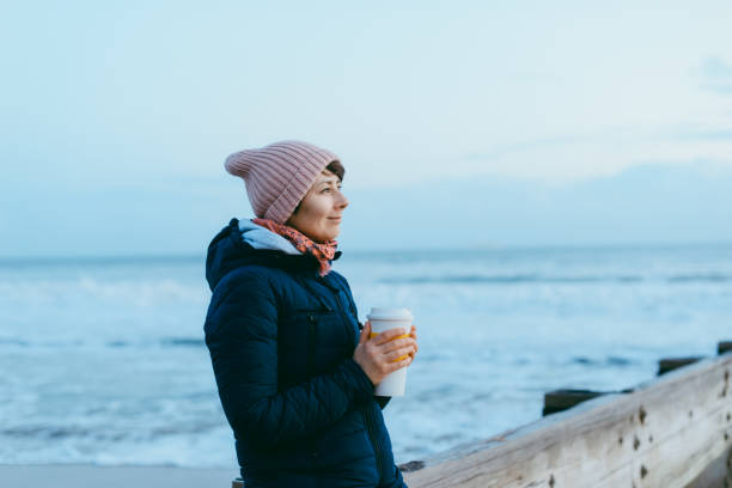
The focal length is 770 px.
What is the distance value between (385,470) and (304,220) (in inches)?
23.5

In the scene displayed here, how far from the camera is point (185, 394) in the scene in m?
10.1

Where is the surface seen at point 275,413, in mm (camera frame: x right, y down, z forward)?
(-181, 339, 1536)

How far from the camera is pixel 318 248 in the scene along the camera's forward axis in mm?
1732

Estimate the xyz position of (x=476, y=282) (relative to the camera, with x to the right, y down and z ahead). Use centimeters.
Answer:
(571, 201, 3962)

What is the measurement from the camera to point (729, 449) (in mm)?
4648

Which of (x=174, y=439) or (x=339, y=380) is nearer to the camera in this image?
(x=339, y=380)

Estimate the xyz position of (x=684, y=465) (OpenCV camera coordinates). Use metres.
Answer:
(1.64, 1.14, 3.94)

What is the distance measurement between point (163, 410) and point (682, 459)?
21.3ft

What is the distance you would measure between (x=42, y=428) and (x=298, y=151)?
7.29 meters

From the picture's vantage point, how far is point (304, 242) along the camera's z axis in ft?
5.59

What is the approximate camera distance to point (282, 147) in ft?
5.92

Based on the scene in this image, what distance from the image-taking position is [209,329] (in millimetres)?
1583

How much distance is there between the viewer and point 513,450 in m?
2.52

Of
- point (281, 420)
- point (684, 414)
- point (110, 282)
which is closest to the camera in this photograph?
point (281, 420)

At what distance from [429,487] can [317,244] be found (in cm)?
82

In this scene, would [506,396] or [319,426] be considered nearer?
[319,426]

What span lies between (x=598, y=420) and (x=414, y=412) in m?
5.76

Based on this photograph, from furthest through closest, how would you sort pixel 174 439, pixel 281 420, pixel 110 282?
pixel 110 282 → pixel 174 439 → pixel 281 420

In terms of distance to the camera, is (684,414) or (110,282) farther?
(110,282)

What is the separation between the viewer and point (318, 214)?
1783 mm

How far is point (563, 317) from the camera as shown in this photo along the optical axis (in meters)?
21.6

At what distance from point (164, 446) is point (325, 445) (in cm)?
602
